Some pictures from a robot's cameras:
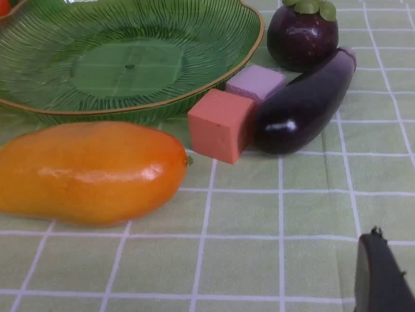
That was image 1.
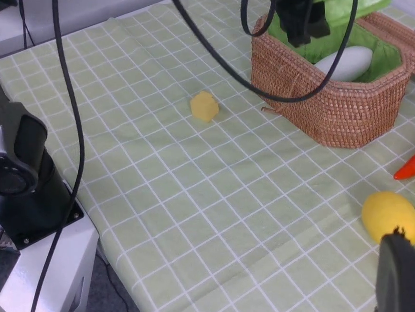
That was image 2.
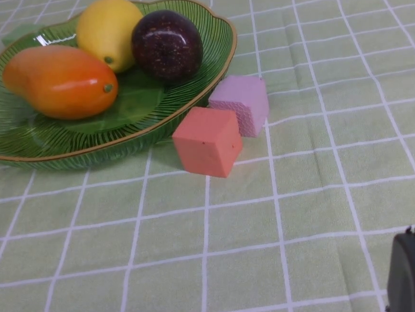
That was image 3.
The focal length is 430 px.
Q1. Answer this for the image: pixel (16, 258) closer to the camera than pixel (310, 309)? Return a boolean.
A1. false

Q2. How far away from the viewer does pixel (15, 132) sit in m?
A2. 0.392

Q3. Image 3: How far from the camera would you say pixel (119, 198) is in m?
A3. 0.322

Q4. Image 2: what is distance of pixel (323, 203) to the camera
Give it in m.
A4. 0.622

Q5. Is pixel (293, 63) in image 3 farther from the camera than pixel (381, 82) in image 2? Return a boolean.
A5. false

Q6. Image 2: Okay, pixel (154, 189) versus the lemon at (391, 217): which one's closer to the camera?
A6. lemon at (391, 217)

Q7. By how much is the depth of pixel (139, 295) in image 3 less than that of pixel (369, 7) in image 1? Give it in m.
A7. 0.219

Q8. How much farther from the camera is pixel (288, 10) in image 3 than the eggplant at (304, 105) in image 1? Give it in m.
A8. 0.187

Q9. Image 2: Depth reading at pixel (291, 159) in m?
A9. 0.688

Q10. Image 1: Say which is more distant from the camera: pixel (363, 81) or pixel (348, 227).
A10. pixel (363, 81)

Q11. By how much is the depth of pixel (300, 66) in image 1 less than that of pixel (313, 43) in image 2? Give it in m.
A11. 0.420

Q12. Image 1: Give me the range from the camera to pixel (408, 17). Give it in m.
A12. 0.455

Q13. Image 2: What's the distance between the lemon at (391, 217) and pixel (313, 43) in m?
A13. 0.385

